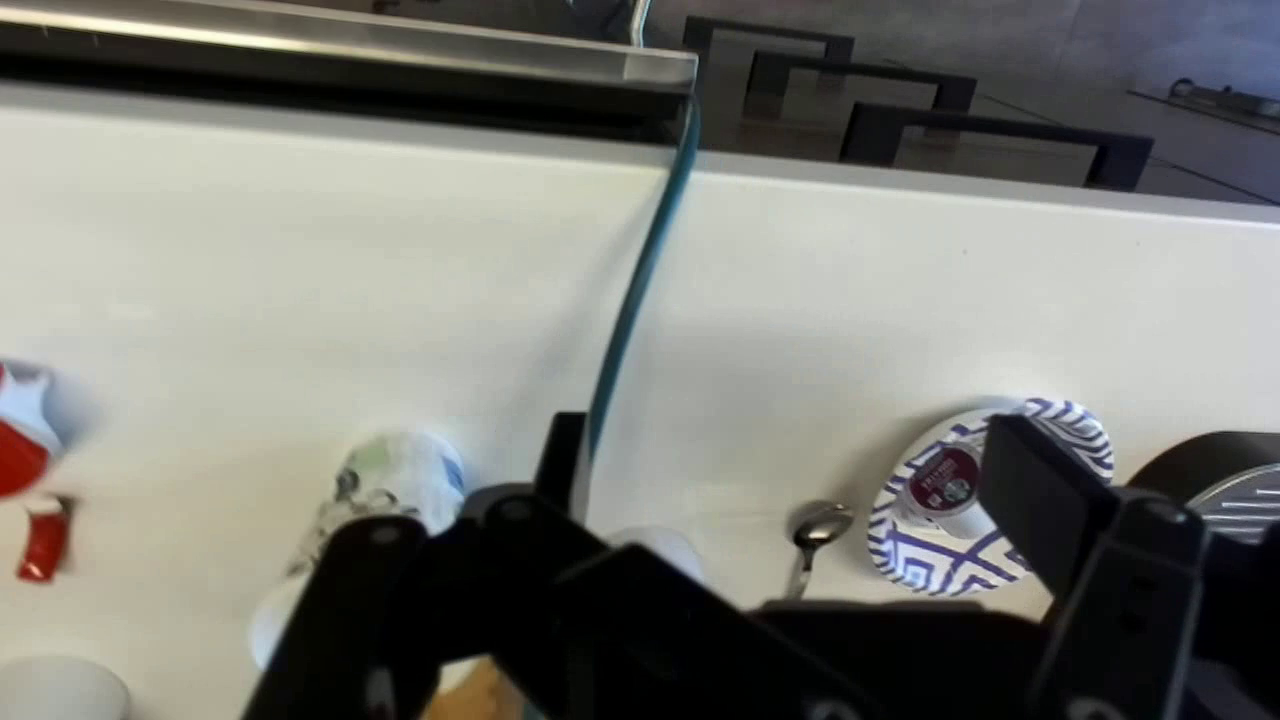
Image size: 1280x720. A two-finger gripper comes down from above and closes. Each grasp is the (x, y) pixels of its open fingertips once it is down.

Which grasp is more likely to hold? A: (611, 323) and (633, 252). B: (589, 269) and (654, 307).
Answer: B

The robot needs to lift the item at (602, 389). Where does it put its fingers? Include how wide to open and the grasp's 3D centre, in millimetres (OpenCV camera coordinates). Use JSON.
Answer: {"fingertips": [[601, 259], [658, 282]], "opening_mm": 30, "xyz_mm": [-7, -42, 337]}

